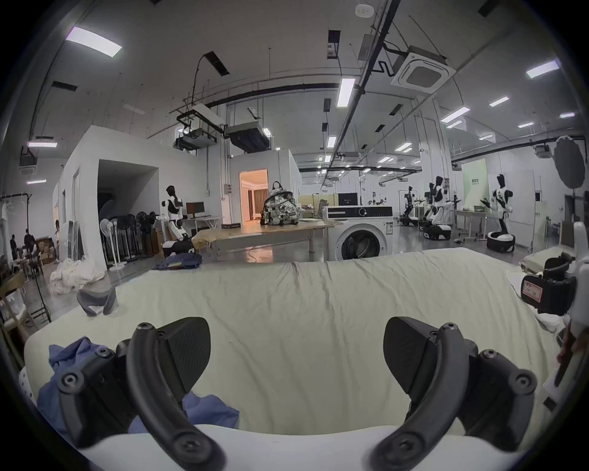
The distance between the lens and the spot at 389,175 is 6.8 m.
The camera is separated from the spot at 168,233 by 4.1 m.
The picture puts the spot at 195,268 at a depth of 0.8 m.
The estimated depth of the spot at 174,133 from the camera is 4.3 m.
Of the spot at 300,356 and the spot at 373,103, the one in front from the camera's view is the spot at 300,356.
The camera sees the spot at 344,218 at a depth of 1.4 m.
